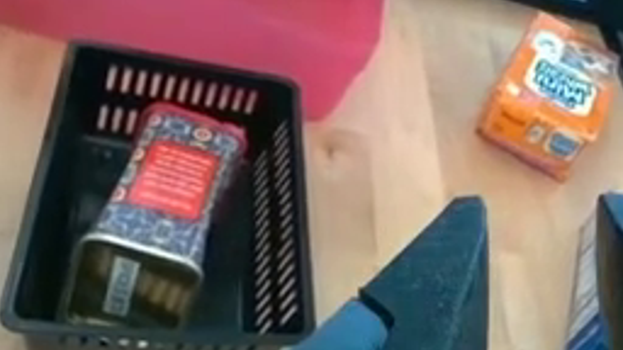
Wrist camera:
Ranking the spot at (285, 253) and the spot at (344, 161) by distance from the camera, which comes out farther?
The spot at (344, 161)
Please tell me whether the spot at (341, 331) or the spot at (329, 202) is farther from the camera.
The spot at (329, 202)
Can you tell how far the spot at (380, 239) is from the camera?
43.6cm
